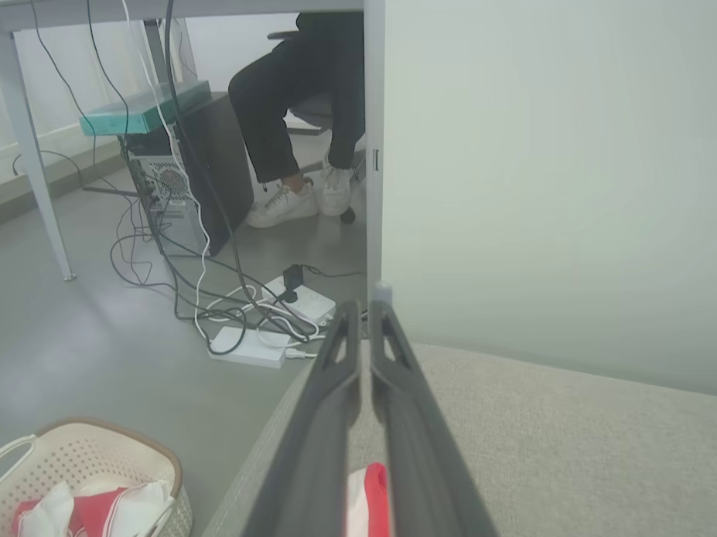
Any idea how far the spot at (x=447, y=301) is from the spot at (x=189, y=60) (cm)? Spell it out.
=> two hundred ninety-seven centimetres
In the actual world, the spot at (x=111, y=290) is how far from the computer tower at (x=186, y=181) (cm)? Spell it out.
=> forty-two centimetres
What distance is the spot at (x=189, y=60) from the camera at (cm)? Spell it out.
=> two hundred eighty-three centimetres
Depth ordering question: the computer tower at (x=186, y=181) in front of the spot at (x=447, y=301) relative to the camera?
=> no
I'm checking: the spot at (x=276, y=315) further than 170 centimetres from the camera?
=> no
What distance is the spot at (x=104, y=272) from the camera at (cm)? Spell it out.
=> one hundred thirty centimetres
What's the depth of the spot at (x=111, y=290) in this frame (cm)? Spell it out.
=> one hundred twenty-one centimetres
